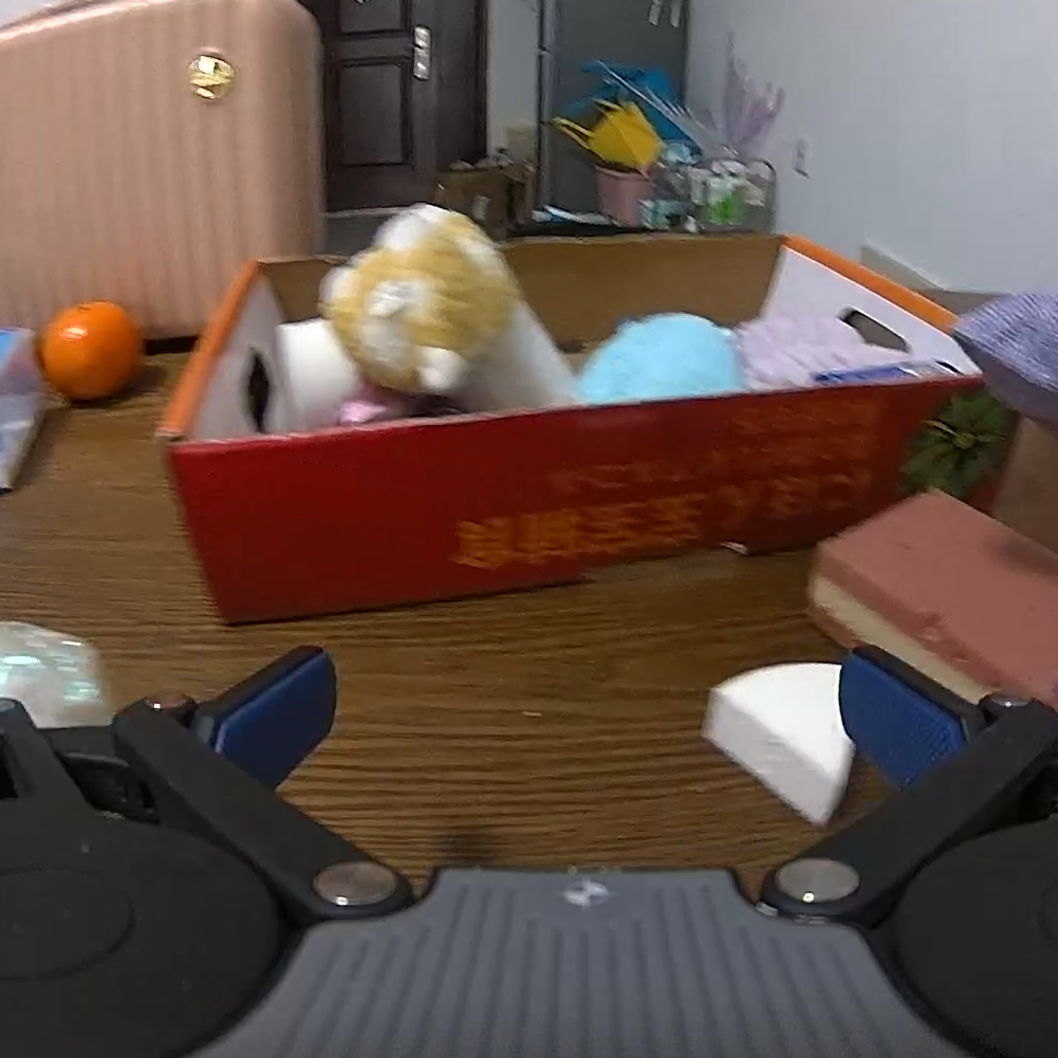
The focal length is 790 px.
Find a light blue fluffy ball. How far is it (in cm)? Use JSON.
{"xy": [662, 356], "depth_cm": 32.8}
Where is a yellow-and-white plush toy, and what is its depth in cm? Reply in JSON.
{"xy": [415, 308], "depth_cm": 24.4}
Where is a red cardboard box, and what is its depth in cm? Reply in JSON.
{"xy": [392, 513], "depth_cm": 23.9}
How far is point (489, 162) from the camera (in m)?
4.401
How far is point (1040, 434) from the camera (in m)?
0.400
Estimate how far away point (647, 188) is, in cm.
244.6
